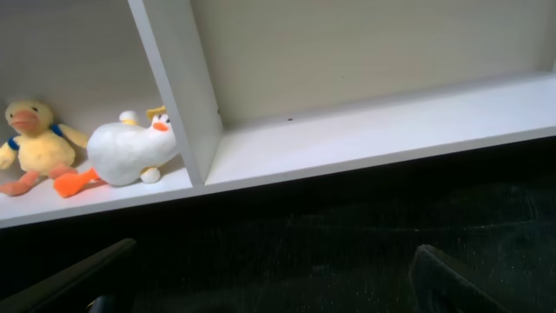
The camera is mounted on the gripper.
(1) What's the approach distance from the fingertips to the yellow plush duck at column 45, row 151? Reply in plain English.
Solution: To be level with the yellow plush duck at column 45, row 151, the gripper must still advance 26.7 centimeters.
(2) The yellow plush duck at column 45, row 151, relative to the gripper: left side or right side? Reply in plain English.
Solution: With the gripper as reference, the yellow plush duck at column 45, row 151 sits to the left.
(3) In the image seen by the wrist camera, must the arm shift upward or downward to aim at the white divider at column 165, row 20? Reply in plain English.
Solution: Pointing the TCP at the white divider at column 165, row 20 means moving it in the image up.
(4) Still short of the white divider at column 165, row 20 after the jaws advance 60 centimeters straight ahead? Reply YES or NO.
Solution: NO
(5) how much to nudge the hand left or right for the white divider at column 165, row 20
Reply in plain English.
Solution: The horizontal offset in the image from the tool tip to the white divider at column 165, row 20 is 11.6 centimeters left.
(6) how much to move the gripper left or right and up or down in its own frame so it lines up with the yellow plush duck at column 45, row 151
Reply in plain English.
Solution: The alignment correction needed for the yellow plush duck at column 45, row 151 in the gripper frame is 32.2 centimeters left and 10.1 centimeters down.
